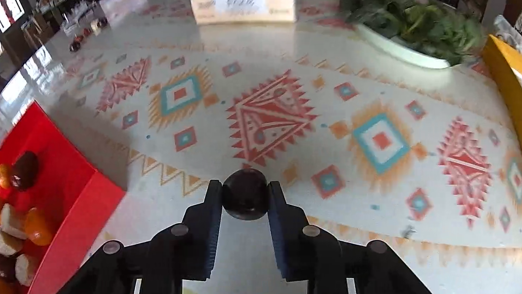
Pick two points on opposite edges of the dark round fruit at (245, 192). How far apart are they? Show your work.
Physical size ≈ 2.8 cm
Edge pixels: (244, 220), (246, 168)
Apparent size = √((246 − 244)² + (220 − 168)²) = 52 px
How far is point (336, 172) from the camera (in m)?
0.14
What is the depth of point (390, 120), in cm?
15.8
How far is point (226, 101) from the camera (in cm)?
19.7
